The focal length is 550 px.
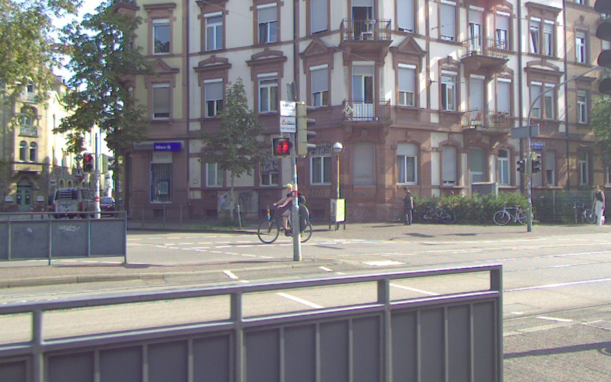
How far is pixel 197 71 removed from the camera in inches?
1212

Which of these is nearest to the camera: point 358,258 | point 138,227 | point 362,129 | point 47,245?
point 47,245

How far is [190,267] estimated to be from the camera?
32.9 ft

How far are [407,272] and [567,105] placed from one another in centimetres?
2862

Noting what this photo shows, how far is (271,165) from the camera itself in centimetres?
2936

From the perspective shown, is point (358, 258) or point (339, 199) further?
point (339, 199)

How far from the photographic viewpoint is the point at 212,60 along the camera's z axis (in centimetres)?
3035

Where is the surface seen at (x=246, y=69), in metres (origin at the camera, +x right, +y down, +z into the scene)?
(-3.15, -6.30, 29.65)

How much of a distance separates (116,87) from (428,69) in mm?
16132

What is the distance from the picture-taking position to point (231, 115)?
81.7ft

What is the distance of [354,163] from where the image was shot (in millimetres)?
27100

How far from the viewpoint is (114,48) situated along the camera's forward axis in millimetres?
28719

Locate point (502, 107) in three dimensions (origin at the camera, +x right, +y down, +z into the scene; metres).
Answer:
(10.55, -4.31, 29.88)

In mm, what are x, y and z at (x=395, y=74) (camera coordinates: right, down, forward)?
(4462, -5574, 27524)

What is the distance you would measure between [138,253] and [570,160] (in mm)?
29062

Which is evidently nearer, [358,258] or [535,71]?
[358,258]

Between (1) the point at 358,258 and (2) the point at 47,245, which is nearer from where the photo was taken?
(2) the point at 47,245

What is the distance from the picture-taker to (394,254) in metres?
12.6

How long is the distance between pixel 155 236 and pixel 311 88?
43.3 feet

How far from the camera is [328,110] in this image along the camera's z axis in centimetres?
2720

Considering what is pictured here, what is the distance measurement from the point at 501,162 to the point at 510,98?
3.54m

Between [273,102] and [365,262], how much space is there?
22745mm

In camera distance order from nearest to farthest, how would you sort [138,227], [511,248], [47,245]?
[47,245] < [511,248] < [138,227]
